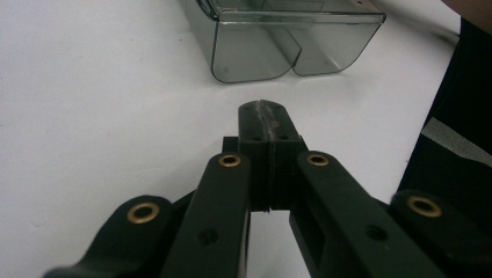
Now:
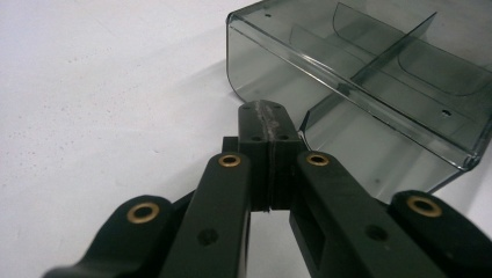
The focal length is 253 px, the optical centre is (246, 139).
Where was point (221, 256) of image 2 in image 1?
on the gripper
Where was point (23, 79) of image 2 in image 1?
out of view
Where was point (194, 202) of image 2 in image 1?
on the gripper
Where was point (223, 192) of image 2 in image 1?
on the gripper
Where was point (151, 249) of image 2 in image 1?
on the gripper
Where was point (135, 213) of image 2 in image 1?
on the gripper
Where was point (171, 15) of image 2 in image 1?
out of view
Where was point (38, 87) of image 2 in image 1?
out of view
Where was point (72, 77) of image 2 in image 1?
out of view
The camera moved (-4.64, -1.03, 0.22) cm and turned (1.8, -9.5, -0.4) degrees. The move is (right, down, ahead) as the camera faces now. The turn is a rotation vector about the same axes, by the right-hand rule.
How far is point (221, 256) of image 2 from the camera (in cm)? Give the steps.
Match in image 1: it moves with the camera, so can't triangulate
Estimated depth: about 4.7 cm
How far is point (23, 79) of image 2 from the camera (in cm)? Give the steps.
Match in image 1: out of view, so can't triangulate
Estimated depth: about 15.5 cm
